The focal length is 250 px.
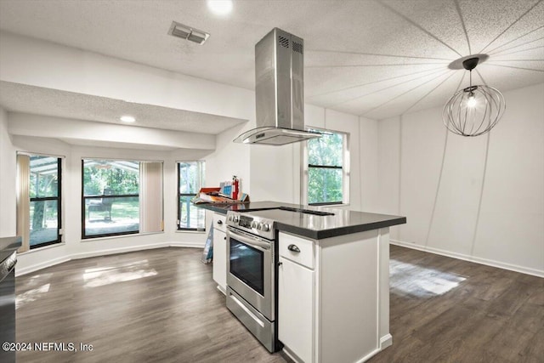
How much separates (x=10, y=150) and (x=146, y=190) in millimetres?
1984

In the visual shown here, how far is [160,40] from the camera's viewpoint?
237 cm

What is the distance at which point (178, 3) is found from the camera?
1902mm

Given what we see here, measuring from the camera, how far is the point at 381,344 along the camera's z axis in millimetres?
1927

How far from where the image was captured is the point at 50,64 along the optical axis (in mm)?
2373

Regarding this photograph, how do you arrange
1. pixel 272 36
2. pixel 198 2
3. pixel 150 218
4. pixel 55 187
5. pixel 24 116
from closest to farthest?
1. pixel 198 2
2. pixel 272 36
3. pixel 24 116
4. pixel 55 187
5. pixel 150 218

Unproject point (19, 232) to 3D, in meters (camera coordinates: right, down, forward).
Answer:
(-3.56, 0.72, 3.51)

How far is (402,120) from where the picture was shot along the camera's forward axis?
496cm

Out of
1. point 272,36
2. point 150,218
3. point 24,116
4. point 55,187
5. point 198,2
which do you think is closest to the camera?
point 198,2

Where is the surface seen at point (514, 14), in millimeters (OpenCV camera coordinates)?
(1939, -1338, 1993)

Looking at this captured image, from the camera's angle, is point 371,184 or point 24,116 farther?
point 371,184

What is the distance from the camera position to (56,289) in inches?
118

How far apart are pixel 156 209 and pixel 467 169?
18.6 ft

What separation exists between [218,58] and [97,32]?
1.10 metres

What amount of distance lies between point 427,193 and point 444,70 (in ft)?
7.82

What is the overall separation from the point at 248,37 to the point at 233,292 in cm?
247

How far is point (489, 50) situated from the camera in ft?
8.41

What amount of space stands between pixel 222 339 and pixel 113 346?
0.86 meters

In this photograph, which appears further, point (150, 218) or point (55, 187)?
point (150, 218)

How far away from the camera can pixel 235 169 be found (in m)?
3.95

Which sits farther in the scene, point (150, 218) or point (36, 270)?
point (150, 218)

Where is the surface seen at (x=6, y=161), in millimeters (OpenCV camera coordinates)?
(-3411, -251, 3203)

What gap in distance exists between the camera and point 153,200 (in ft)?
16.4
